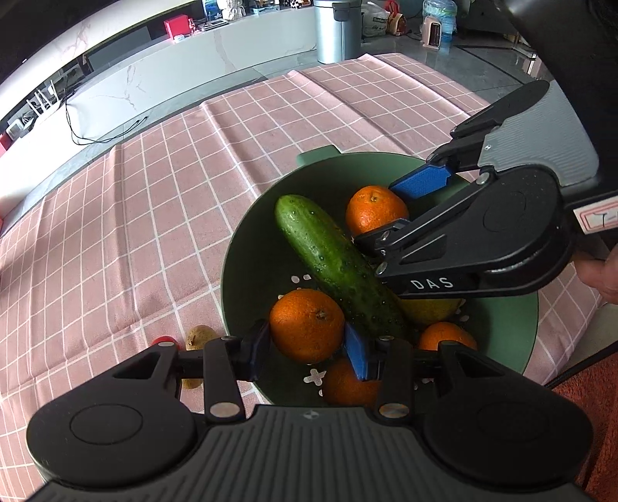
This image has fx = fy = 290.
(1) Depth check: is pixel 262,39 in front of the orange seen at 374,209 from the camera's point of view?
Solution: No.
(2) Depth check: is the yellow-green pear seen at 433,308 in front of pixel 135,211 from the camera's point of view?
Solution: Yes.
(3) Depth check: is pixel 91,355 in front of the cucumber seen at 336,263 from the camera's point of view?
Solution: No.
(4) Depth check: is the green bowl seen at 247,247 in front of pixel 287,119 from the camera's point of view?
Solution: Yes.
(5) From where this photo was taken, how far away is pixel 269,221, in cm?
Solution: The depth is 18.9 cm.
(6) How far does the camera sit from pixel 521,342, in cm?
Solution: Estimated at 12.9 cm.
